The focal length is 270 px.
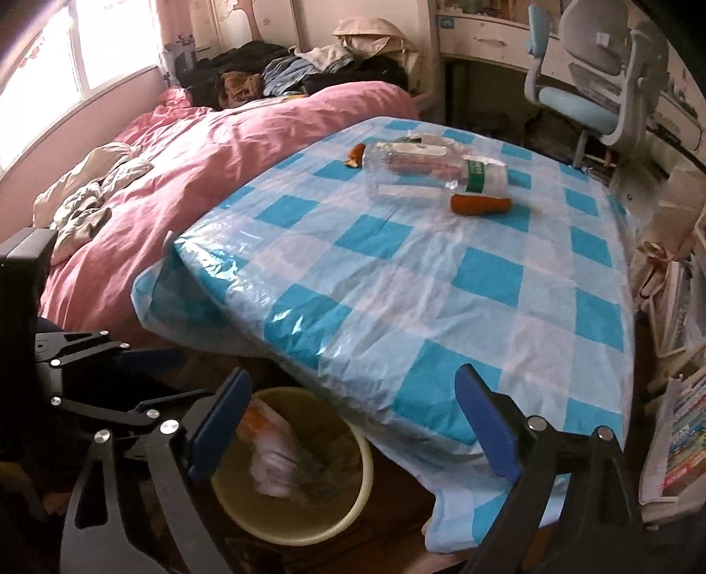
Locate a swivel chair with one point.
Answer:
(591,93)

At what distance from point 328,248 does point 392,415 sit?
153 millimetres

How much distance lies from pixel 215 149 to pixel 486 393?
1.581 feet

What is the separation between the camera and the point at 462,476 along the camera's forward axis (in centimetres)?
18.0

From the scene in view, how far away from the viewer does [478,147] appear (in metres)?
0.37

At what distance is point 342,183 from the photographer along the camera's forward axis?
319mm

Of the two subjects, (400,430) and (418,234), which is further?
(418,234)

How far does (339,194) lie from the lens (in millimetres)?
302

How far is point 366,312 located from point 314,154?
31.4 cm

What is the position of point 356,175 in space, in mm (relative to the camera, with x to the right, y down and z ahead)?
(4, -160, 331)

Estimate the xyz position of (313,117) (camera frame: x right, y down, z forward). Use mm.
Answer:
(-79, -358, 454)

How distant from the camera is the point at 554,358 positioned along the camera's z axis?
148mm

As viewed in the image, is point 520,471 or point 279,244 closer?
point 520,471

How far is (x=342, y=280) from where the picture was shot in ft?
0.70

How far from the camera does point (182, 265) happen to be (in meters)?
0.30

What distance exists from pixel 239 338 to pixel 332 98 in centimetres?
55.5

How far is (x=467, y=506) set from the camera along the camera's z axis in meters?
0.17

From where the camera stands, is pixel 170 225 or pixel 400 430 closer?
pixel 400 430
